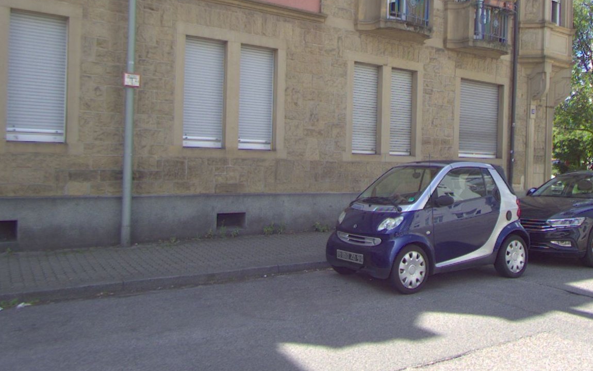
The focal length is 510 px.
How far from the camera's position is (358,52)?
1030 cm

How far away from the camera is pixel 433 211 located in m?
6.12

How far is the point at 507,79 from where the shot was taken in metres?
12.6

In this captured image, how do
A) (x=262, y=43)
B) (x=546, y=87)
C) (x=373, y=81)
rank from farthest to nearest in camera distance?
(x=546, y=87)
(x=373, y=81)
(x=262, y=43)

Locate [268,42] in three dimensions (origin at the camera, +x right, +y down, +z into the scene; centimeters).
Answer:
(-50, -255, 931)

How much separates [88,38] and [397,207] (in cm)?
532

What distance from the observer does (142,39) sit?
26.9ft

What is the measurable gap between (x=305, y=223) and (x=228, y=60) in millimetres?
3258

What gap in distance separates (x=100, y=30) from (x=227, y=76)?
84.3 inches

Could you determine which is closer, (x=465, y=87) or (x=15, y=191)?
(x=15, y=191)

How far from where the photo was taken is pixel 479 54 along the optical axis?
39.6ft

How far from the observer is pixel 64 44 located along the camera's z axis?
304 inches

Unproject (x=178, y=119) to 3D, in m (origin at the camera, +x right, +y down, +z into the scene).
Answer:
(-1.97, -1.08, 8.65)

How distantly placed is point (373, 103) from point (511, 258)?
16.3 feet

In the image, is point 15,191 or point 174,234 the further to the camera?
point 174,234

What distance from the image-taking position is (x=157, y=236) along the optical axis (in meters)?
8.52

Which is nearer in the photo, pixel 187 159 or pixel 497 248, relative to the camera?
pixel 497 248

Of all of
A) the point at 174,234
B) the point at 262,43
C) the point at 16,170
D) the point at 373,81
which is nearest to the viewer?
the point at 16,170

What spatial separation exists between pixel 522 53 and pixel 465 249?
8.25 m

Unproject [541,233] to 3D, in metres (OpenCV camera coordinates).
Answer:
(3.71, 0.70, 7.51)

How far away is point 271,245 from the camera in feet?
27.7

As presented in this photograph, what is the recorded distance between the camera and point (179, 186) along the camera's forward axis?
8690 mm

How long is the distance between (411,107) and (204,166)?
4972mm
